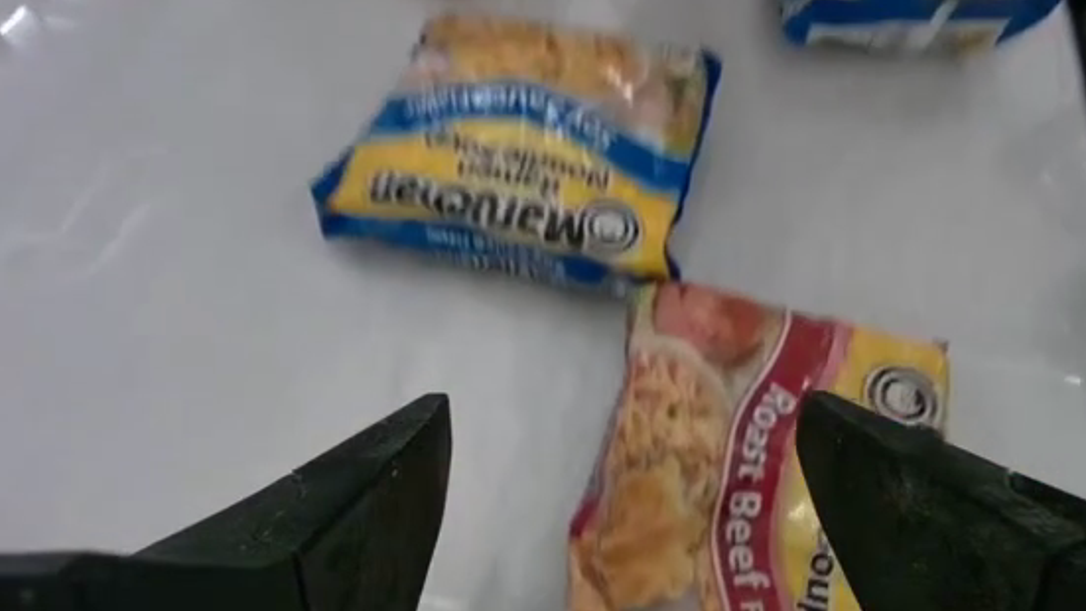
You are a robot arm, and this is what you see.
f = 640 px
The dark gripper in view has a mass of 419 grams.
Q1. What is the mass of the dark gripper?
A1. The gripper has a mass of 419 grams.

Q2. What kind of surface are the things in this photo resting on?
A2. They are resting on a smooth, pale grey or white surface with a slight shine.

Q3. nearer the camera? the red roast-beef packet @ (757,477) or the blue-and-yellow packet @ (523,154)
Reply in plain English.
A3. In this photo, of the red roast-beef packet @ (757,477) and the blue-and-yellow packet @ (523,154), the one closer to the camera is the red roast-beef packet.

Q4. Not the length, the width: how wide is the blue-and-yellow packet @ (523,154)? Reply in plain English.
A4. In reality, the blue-and-yellow packet @ (523,154) is 0.118 meters wide.

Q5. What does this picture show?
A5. Two packets of Maruchan ramen noodles, one soy sauce and one roast beef, lie near each other, with part of another blue packet at the top edge.

